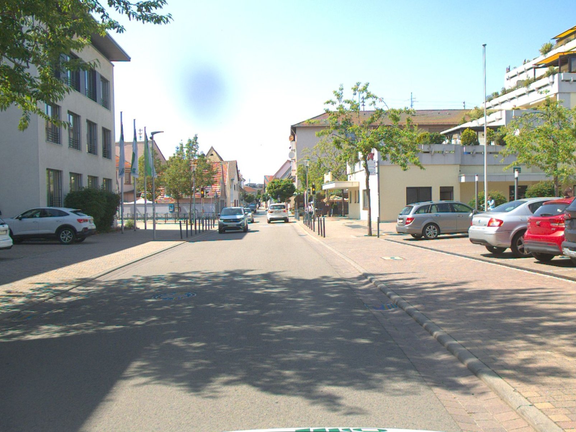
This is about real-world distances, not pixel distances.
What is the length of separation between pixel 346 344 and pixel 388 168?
35.9 metres

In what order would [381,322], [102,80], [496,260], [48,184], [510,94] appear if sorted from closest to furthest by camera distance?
[381,322]
[496,260]
[48,184]
[102,80]
[510,94]

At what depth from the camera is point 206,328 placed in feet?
23.3

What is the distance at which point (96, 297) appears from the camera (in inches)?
395

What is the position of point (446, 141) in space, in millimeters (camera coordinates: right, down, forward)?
(13389, -6022, 48579)

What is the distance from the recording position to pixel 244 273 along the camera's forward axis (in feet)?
41.5

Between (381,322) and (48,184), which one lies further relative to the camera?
(48,184)

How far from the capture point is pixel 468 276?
1106 cm

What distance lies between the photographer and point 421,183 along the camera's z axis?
41.6 meters

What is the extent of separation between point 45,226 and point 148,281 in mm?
15671

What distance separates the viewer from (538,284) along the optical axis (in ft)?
30.4

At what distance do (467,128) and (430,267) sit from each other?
32.3 m

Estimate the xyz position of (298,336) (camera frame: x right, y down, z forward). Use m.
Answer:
(0.13, 1.33, 6.73)

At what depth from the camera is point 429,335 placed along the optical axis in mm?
6860

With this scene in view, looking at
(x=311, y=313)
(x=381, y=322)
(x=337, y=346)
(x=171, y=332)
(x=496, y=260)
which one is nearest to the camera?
(x=337, y=346)

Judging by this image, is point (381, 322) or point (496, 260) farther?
point (496, 260)

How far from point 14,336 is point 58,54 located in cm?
632

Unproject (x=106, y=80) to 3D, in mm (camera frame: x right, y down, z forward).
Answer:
(-12738, -9034, 41228)

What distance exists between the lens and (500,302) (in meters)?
8.30

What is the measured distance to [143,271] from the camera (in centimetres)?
1377

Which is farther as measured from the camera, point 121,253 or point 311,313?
point 121,253

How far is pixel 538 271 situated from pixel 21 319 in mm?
9235

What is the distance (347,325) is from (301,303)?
1.66 m
